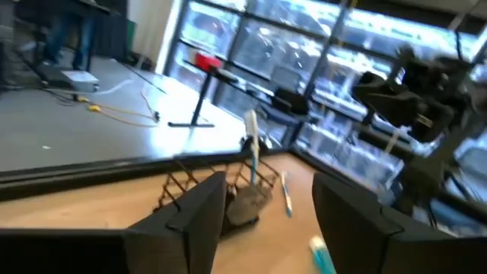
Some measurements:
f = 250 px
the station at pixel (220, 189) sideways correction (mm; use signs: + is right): -19
